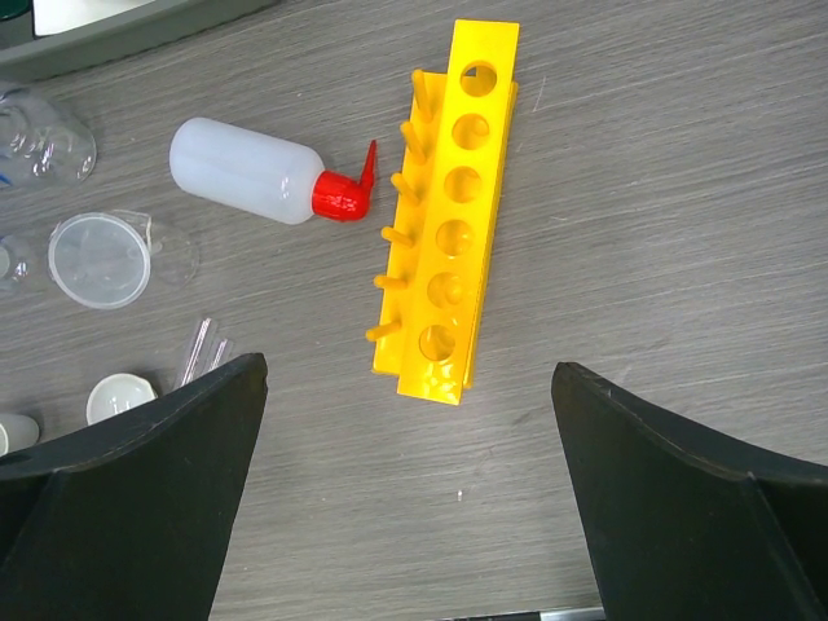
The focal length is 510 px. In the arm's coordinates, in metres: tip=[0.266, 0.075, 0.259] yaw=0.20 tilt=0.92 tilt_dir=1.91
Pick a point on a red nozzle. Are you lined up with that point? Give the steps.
Red nozzle: pixel (340, 199)
Going straight down, the gripper lands at: (458, 348)
Offset right in the picture ≈ -0.089 m
Offset up in the picture ≈ 0.102 m
Picture right, in the arm's axes = (cos(yaw), sin(yaw)) = (cos(0.20), sin(0.20)) = (0.980, 0.199)
Picture up, in the arm's axes = (-sin(yaw), cos(yaw)) = (-0.199, 0.980)
Move = offset right × picture right + offset up × picture up = -0.089 × (0.980, 0.199) + 0.102 × (-0.199, 0.980) = (-0.108, 0.082) m
Goal = tip + move = (0.266, 0.075) + (-0.108, 0.082) = (0.158, 0.157) m
Distance to move = √((-0.108)² + 0.082²) = 0.136 m
Lined up (within 0.02 m)? 0.136 ≥ 0.02, so no
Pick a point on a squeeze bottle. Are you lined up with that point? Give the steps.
Squeeze bottle: pixel (272, 177)
Going straight down, the gripper lands at: (458, 348)
Offset right in the picture ≈ -0.136 m
Offset up in the picture ≈ 0.117 m
Picture right, in the arm's axes = (cos(yaw), sin(yaw)) = (cos(0.20), sin(0.20)) = (0.980, 0.199)
Picture up, in the arm's axes = (-sin(yaw), cos(yaw)) = (-0.199, 0.980)
Move = offset right × picture right + offset up × picture up = -0.136 × (0.980, 0.199) + 0.117 × (-0.199, 0.980) = (-0.157, 0.088) m
Goal = tip + move = (0.266, 0.075) + (-0.157, 0.088) = (0.109, 0.163) m
Distance to move = √((-0.157)² + 0.088²) = 0.180 m
Lined up (within 0.02 m)? 0.180 ≥ 0.02, so no
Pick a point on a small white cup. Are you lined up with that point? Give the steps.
Small white cup: pixel (119, 393)
Going straight down, the gripper lands at: (458, 348)
Offset right in the picture ≈ -0.292 m
Offset up in the picture ≈ -0.047 m
Picture right, in the arm's axes = (cos(yaw), sin(yaw)) = (cos(0.20), sin(0.20)) = (0.980, 0.199)
Picture up, in the arm's axes = (-sin(yaw), cos(yaw)) = (-0.199, 0.980)
Move = offset right × picture right + offset up × picture up = -0.292 × (0.980, 0.199) + (-0.047) × (-0.199, 0.980) = (-0.277, -0.104) m
Goal = tip + move = (0.266, 0.075) + (-0.277, -0.104) = (-0.011, -0.029) m
Distance to move = √((-0.277)² + (-0.104)²) = 0.296 m
Lined up (within 0.02 m)? 0.296 ≥ 0.02, so no
